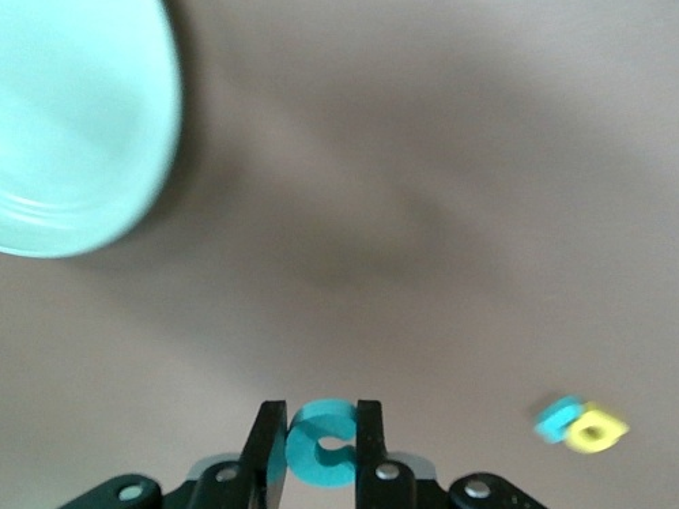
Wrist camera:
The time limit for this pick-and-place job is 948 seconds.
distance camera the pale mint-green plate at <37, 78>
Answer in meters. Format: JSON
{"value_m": 0.261}
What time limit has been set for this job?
948 seconds
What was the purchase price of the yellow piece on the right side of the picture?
The photo cannot show its price.
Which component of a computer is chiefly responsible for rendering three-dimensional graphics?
The graphics processing unit (GPU)
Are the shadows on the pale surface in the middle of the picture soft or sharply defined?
Soft
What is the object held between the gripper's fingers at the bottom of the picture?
A blue C-shaped piece
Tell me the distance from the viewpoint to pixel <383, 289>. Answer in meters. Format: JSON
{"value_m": 0.277}
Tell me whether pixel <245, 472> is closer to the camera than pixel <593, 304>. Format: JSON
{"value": true}
